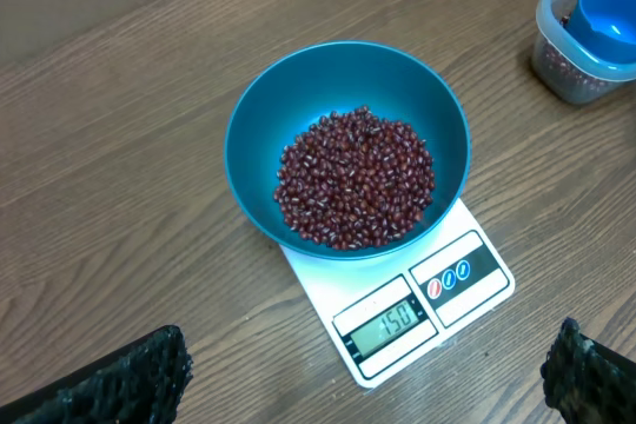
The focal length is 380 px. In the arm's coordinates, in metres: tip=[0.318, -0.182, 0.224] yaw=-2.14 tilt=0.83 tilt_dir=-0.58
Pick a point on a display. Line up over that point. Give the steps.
Display: pixel (388, 325)
Going straight down, the gripper lands at: (369, 358)
Offset right in the image ≈ 0.015 m
Offset up in the image ≈ 0.024 m
Image right, in the arm's axes = (cos(yaw), sin(yaw)) = (cos(-2.14), sin(-2.14)) = (-0.539, -0.842)
Image up, in the arm's axes = (-sin(yaw), cos(yaw)) = (0.842, -0.539)
Move = offset right × image right + offset up × image up = 0.015 × (-0.539, -0.842) + 0.024 × (0.842, -0.539) = (0.012, -0.026) m
Goal = tip + move = (0.318, -0.182) + (0.012, -0.026) = (0.330, -0.208) m
Length of the move = √(0.012² + (-0.026)²) = 0.029 m
Lined up to begin with (within 0.02 m)? 0.029 ≥ 0.02, so no
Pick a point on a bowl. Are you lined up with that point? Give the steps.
Bowl: pixel (340, 75)
Going straight down, the gripper lands at: (369, 358)
Offset right in the image ≈ -0.026 m
Offset up in the image ≈ 0.215 m
Image right, in the arm's axes = (cos(yaw), sin(yaw)) = (cos(-2.14), sin(-2.14)) = (-0.539, -0.842)
Image up, in the arm's axes = (-sin(yaw), cos(yaw)) = (0.842, -0.539)
Move = offset right × image right + offset up × image up = -0.026 × (-0.539, -0.842) + 0.215 × (0.842, -0.539) = (0.195, -0.094) m
Goal = tip + move = (0.318, -0.182) + (0.195, -0.094) = (0.513, -0.276) m
Length of the move = √(0.195² + (-0.094)²) = 0.216 m
Lined up (within 0.02 m)? 0.216 ≥ 0.02, so no
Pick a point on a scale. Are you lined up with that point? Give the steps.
Scale: pixel (395, 300)
Going straight down, the gripper lands at: (369, 358)
Offset right in the image ≈ 0.021 m
Offset up in the image ≈ 0.043 m
Image right, in the arm's axes = (cos(yaw), sin(yaw)) = (cos(-2.14), sin(-2.14)) = (-0.539, -0.842)
Image up, in the arm's axes = (-sin(yaw), cos(yaw)) = (0.842, -0.539)
Move = offset right × image right + offset up × image up = 0.021 × (-0.539, -0.842) + 0.043 × (0.842, -0.539) = (0.025, -0.041) m
Goal = tip + move = (0.318, -0.182) + (0.025, -0.041) = (0.343, -0.223) m
Length of the move = √(0.025² + (-0.041)²) = 0.048 m
Lined up (within 0.02 m)? 0.048 ≥ 0.02, so no
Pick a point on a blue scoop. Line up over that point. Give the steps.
Blue scoop: pixel (615, 21)
Going straight down, the gripper lands at: (369, 358)
Offset right in the image ≈ 0.246 m
Offset up in the image ≈ 0.320 m
Image right, in the arm's axes = (cos(yaw), sin(yaw)) = (cos(-2.14), sin(-2.14)) = (-0.539, -0.842)
Image up, in the arm's axes = (-sin(yaw), cos(yaw)) = (0.842, -0.539)
Move = offset right × image right + offset up × image up = 0.246 × (-0.539, -0.842) + 0.320 × (0.842, -0.539) = (0.137, -0.380) m
Goal = tip + move = (0.318, -0.182) + (0.137, -0.380) = (0.455, -0.562) m
Length of the move = √(0.137² + (-0.380)²) = 0.404 m
Lined up to begin with (within 0.02 m)? 0.404 ≥ 0.02, so no
